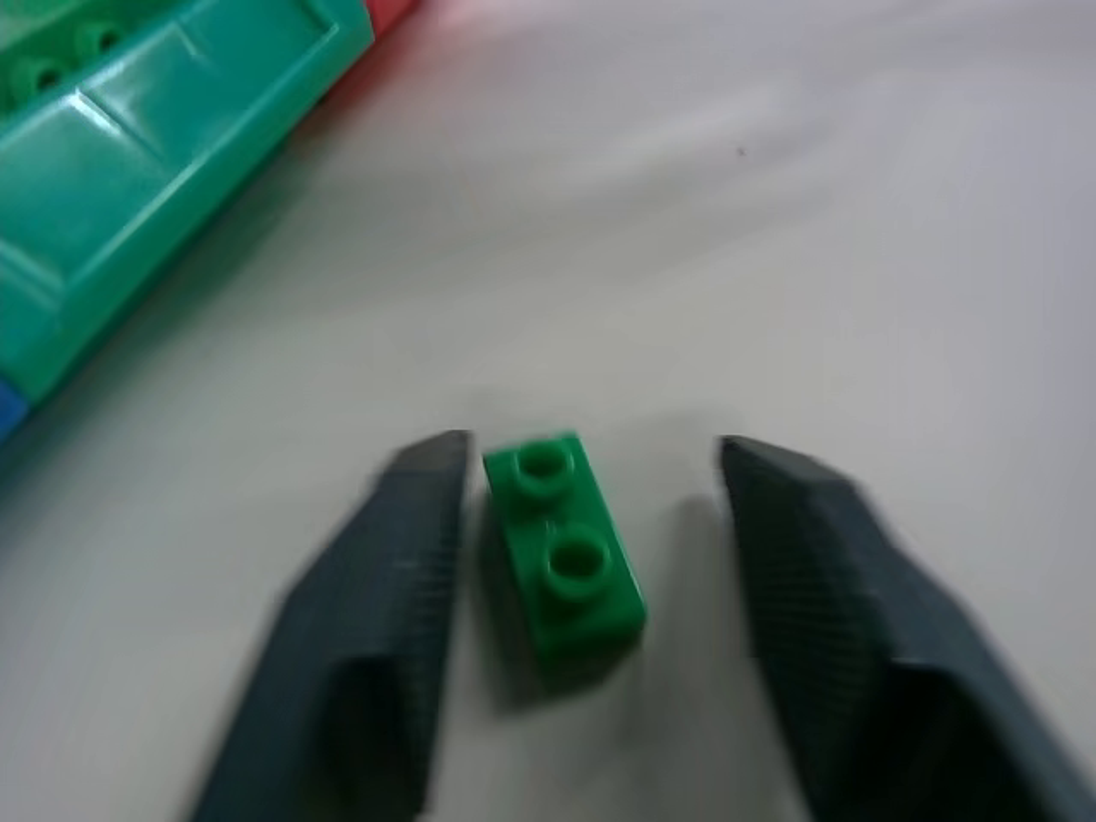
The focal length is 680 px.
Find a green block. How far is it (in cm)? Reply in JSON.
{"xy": [576, 586], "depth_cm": 8.5}
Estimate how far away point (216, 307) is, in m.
0.130
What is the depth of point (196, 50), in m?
0.118
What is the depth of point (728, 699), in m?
0.085
